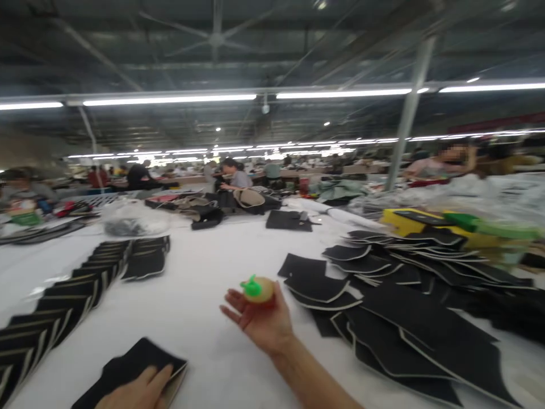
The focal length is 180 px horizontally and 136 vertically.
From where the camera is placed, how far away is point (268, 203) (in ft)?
4.465

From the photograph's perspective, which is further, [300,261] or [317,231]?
[317,231]

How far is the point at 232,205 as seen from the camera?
1072 mm

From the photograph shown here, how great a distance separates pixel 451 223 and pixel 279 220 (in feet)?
1.958

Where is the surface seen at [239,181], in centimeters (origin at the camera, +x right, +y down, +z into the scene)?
(-39.3, -36.7, 207.4)

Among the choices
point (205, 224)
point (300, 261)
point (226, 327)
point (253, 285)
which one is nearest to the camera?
point (253, 285)

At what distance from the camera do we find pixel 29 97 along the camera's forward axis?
2.696 feet

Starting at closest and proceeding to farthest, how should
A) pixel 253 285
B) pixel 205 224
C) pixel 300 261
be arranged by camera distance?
pixel 253 285 → pixel 300 261 → pixel 205 224

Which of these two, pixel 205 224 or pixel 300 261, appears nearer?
pixel 300 261

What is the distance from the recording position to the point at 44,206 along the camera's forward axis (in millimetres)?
1095

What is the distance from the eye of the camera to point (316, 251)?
0.712 m

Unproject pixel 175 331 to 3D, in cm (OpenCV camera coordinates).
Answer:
(-20.1, 35.4, 33.0)

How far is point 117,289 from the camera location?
0.417 meters

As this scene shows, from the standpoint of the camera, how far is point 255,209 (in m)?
1.139

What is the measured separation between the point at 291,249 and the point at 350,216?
519 millimetres

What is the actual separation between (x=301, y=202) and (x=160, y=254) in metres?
1.020

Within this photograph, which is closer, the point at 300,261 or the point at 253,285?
the point at 253,285

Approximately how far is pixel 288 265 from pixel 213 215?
59.4cm

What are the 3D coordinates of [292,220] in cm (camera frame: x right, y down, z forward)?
(9.3, 10.9, 95.4)

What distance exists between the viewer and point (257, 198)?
1124mm

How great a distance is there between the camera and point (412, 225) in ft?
2.647

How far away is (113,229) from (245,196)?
78.5 cm

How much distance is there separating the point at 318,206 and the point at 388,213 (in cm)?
38.9
